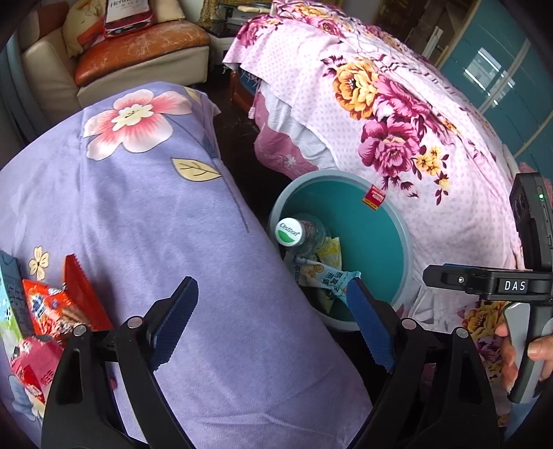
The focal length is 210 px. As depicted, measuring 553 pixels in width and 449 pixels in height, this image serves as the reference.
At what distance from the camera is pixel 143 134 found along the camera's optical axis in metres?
0.195

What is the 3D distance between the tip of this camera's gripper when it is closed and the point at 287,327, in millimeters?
55

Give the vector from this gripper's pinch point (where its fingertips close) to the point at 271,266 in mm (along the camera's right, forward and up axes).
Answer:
(1, 46, -1)

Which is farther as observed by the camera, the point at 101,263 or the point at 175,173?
the point at 175,173

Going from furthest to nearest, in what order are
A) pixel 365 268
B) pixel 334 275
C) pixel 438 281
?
pixel 365 268, pixel 334 275, pixel 438 281

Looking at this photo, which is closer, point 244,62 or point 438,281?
point 438,281

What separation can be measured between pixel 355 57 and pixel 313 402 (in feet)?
1.770

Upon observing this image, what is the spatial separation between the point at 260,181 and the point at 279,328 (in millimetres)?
739

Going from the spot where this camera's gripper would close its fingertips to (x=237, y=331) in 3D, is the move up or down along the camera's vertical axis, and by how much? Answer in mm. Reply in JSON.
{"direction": "down", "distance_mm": 47}

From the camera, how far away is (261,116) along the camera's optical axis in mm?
587

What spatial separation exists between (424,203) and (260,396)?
364 millimetres

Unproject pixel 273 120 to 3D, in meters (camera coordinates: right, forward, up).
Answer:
(0.007, 0.491, 0.264)

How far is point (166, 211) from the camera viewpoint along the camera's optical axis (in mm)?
173

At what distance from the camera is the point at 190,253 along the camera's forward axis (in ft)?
0.541

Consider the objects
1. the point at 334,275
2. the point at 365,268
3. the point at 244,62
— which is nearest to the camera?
the point at 334,275

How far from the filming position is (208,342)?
0.138 meters

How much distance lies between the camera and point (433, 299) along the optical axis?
12.49 inches

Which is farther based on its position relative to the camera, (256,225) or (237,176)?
(237,176)

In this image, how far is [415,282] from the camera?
1.210 ft

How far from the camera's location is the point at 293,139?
1.705 ft

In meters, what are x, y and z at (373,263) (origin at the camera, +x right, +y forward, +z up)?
(0.197, 0.368, -0.074)

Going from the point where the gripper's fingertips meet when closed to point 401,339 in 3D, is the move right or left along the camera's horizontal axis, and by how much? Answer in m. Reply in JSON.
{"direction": "right", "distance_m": 0.051}

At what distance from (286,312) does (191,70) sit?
1.072m

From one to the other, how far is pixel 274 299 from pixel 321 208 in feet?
0.817

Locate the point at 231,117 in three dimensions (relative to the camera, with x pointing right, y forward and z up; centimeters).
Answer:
(-19.5, 95.6, 53.9)

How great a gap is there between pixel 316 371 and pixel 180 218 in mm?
176

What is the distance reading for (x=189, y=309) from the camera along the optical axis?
0.094 m
